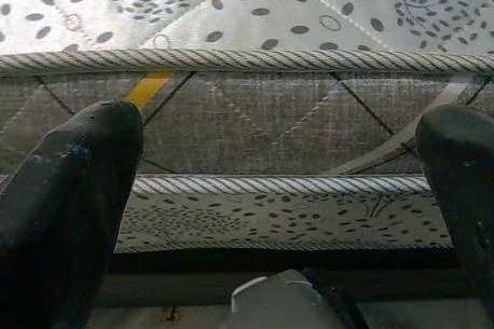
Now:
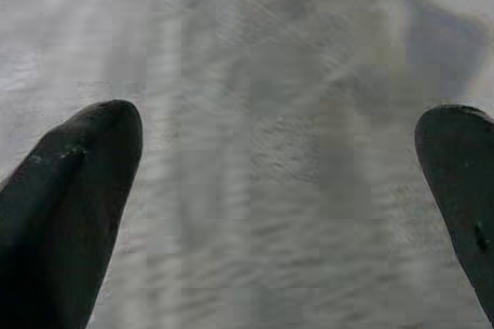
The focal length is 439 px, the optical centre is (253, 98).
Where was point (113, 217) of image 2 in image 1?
on the gripper
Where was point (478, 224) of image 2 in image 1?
on the gripper
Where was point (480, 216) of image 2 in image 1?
on the gripper
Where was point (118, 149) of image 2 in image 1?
on the gripper
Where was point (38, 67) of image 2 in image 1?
out of view
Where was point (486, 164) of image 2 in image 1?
on the gripper
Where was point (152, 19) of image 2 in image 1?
out of view
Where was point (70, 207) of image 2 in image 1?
on the gripper
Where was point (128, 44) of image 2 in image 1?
out of view
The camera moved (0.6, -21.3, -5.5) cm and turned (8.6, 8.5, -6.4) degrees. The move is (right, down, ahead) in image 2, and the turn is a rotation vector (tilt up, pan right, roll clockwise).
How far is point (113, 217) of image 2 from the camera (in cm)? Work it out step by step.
Same point in image 1: it moves with the camera, so can't triangulate
Estimated depth ≈ 8.7 cm
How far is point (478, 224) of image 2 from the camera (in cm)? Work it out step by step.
Same point in image 1: it moves with the camera, so can't triangulate
Estimated depth ≈ 7.6 cm
